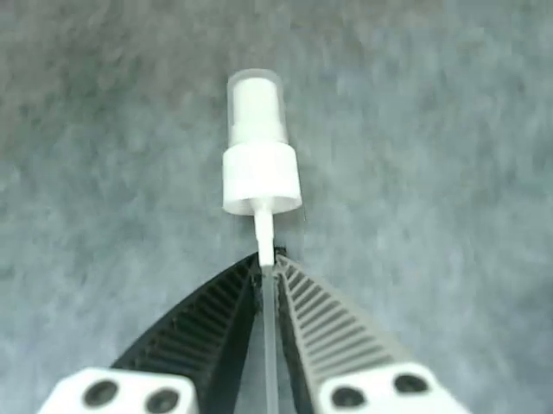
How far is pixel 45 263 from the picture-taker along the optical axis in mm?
127

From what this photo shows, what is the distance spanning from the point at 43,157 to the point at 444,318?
0.438ft

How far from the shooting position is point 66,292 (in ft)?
0.408

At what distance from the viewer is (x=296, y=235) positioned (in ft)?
0.363

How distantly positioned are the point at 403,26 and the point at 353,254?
66mm

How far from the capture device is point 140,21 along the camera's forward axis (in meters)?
0.130

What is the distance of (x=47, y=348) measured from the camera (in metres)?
0.124

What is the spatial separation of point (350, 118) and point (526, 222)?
0.053 meters

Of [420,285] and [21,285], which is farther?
[21,285]

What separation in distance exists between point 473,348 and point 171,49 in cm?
12.3

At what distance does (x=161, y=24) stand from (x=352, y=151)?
76mm

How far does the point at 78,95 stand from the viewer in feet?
0.432

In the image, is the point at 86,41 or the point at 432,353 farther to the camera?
the point at 86,41

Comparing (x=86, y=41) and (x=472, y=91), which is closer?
(x=472, y=91)

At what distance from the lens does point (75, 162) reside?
0.423 feet

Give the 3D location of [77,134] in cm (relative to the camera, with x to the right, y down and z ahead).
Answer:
(-6.6, -2.4, 13.0)

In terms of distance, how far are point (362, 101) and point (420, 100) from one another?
0.015 metres

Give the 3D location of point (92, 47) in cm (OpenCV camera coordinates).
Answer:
(-6.2, -5.4, 13.3)

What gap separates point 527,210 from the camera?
9.9cm

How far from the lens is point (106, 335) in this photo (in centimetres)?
12.0

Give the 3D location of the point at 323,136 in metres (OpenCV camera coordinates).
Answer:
(0.014, -0.020, 0.112)
